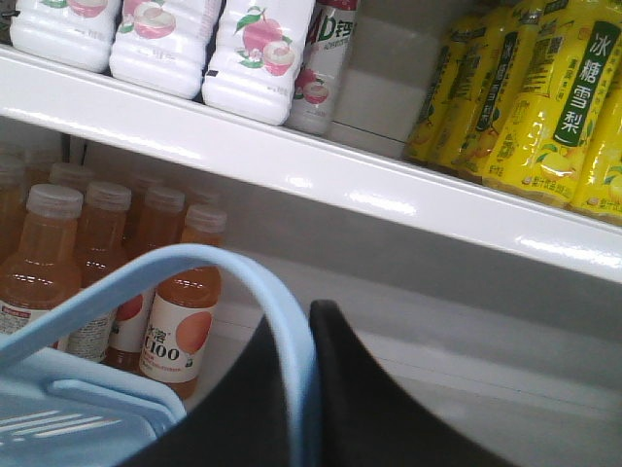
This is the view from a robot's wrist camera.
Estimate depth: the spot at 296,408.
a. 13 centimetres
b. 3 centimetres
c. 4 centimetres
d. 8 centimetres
d. 8 centimetres
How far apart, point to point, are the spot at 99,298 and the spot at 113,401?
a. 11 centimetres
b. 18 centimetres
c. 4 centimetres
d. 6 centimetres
b. 18 centimetres
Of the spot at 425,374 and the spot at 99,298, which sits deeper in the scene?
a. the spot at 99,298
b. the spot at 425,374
b. the spot at 425,374
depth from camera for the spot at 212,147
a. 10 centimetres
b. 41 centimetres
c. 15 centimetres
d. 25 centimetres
d. 25 centimetres
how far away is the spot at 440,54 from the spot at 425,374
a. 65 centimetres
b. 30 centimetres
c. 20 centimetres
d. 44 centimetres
d. 44 centimetres
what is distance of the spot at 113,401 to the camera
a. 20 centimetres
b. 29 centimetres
b. 29 centimetres
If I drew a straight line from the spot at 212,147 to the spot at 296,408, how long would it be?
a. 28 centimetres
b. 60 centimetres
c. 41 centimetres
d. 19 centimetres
d. 19 centimetres
